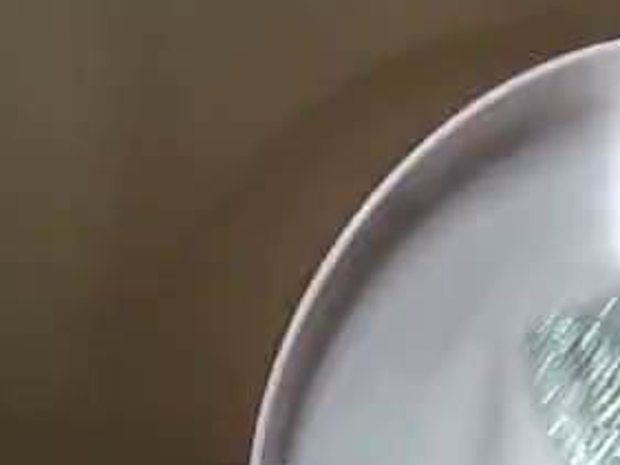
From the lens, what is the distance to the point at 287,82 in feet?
0.527

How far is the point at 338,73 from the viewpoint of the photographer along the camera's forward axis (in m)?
0.164

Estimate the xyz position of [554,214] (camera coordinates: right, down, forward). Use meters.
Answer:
(0.050, -0.004, 0.176)

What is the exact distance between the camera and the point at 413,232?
0.164m

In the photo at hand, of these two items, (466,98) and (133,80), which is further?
(466,98)

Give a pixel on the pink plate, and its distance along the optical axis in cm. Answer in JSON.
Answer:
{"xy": [477, 338], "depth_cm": 17.5}

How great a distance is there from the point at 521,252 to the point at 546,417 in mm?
37

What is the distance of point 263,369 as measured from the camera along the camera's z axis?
165 millimetres

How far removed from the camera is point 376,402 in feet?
0.544

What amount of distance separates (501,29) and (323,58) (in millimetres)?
39

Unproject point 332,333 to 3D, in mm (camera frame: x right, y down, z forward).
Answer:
(4, 19, 159)

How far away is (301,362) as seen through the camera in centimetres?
15.4

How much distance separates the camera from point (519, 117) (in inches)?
6.42

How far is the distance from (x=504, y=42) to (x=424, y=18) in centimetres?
1.8

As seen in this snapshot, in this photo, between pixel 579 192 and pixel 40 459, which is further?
pixel 579 192

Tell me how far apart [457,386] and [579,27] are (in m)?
0.079

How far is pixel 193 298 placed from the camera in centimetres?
15.9
